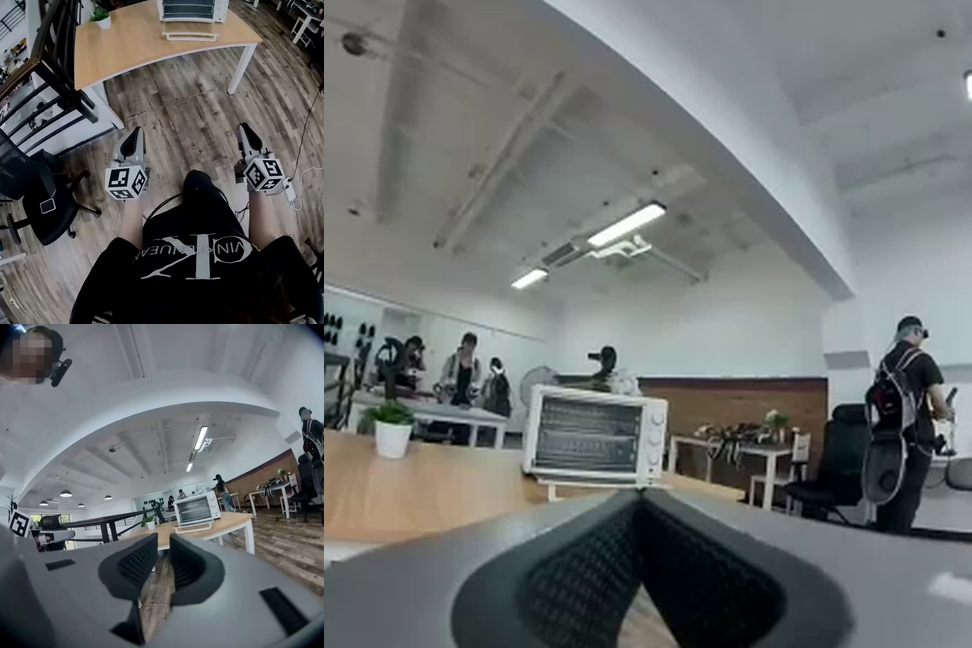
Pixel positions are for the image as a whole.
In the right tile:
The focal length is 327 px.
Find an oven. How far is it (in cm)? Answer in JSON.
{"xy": [597, 433], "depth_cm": 98.3}
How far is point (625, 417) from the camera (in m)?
1.02
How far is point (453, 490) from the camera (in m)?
0.66
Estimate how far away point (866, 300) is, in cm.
296.1
